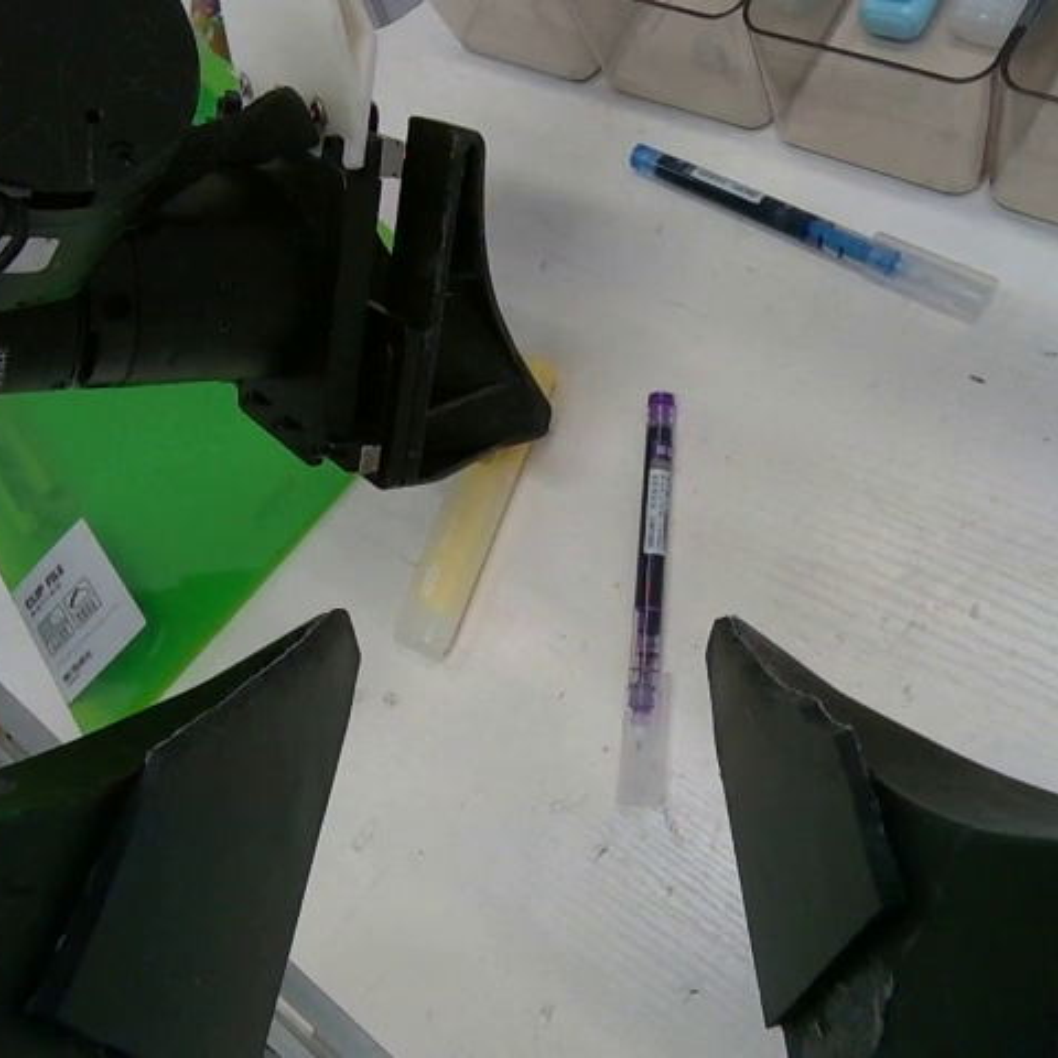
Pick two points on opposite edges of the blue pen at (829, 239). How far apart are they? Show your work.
Actual size ≈ 13.9 cm
Edge pixels: (631, 160), (985, 302)
Size in the image = √((985 - 631)² + (302 - 160)²) = 381 px
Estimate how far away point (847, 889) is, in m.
0.081
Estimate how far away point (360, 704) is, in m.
0.337
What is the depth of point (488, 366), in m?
0.279
